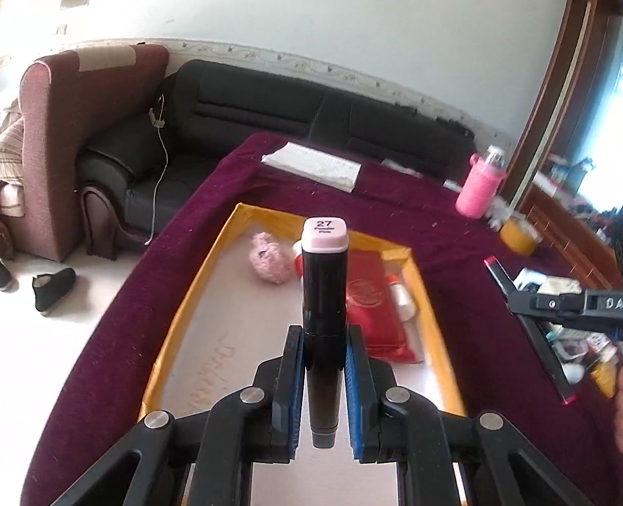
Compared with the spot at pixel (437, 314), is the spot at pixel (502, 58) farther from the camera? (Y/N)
Y

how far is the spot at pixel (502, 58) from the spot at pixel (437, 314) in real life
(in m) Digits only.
1.99

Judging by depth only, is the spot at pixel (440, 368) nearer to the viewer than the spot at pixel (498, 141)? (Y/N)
Y

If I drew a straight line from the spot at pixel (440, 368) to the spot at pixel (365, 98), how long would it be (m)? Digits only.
1.60

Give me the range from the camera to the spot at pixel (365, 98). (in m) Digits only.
1.54

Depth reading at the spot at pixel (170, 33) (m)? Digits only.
1.38

